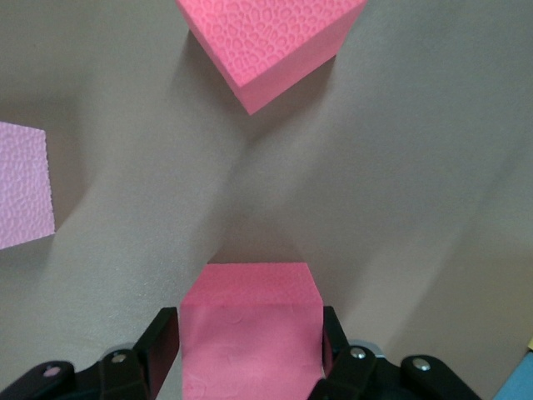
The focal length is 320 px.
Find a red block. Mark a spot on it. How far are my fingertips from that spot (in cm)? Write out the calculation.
Where the fingertips would meet: pixel (247, 318), depth ≈ 16.4 cm
Red block: pixel (251, 325), depth ≈ 13.4 cm
Forward = object depth - fingertip depth = 13.4 - 16.4 = -3.0 cm
Right of the fingertips ≈ 0.4 cm
Down from the fingertips ≈ -0.8 cm
Total distance = √(forward² + right² + down²) = √((-3.0)² + 0.4² + (-0.8)²) = 3.1 cm
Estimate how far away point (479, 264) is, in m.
0.191
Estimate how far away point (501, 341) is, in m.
0.196
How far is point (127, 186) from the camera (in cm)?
18.6
